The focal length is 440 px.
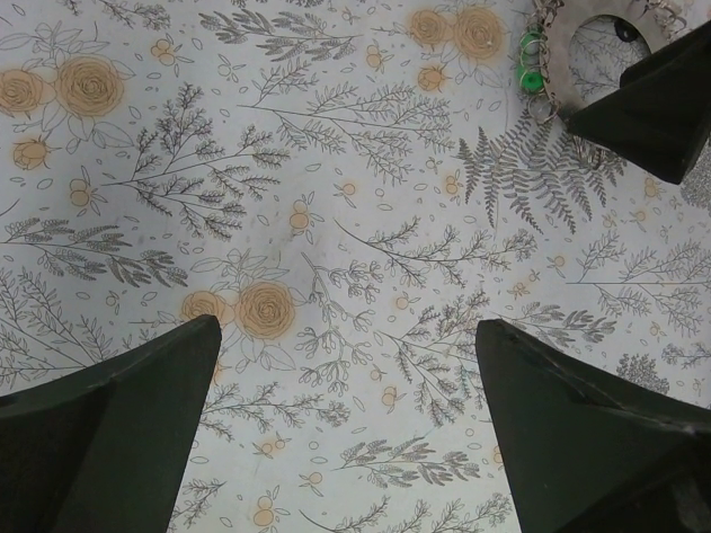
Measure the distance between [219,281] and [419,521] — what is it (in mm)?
223

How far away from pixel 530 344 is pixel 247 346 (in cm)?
21.6

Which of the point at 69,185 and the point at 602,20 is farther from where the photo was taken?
the point at 602,20

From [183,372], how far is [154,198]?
0.199 metres

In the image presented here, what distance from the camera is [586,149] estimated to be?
0.354m

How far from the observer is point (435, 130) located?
1.071 ft

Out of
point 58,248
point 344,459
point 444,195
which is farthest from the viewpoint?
point 444,195

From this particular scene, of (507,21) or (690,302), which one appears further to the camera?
(690,302)

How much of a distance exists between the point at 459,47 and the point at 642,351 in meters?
0.287

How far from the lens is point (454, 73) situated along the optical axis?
0.331 m

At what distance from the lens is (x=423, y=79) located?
12.83 inches

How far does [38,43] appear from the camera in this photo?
0.272 metres

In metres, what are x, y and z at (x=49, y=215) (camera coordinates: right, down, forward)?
(-0.190, -0.032, 0.270)

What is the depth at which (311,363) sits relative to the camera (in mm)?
300

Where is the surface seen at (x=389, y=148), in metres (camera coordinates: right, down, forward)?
(0.024, -0.086, 0.318)

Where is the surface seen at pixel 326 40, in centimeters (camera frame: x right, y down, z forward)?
(-2.1, -16.1, 31.1)

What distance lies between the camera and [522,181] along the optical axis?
34.0 centimetres

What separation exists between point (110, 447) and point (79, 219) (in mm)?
236

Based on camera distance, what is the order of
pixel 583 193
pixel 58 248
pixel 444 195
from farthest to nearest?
pixel 583 193, pixel 444 195, pixel 58 248

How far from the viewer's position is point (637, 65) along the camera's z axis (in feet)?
1.022

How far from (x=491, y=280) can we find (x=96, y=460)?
295 mm

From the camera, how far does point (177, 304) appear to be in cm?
28.4

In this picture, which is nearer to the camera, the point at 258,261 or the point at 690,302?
the point at 258,261
